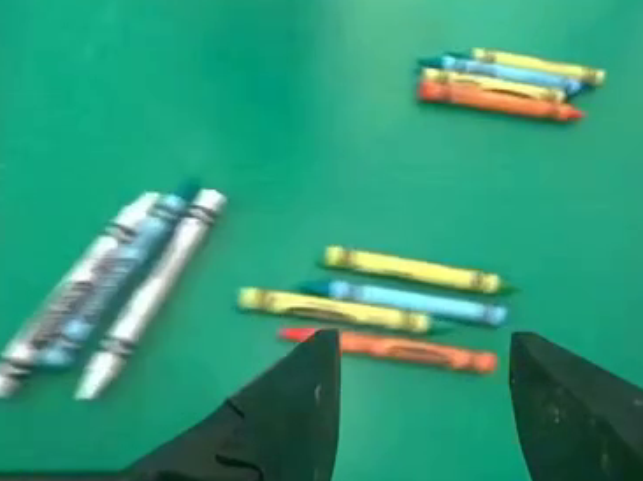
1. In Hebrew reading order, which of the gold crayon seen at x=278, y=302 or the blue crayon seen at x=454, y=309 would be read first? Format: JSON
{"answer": "the blue crayon"}
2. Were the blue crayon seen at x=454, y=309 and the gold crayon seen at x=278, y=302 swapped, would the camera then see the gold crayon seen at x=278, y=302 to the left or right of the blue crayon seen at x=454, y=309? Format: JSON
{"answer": "right"}
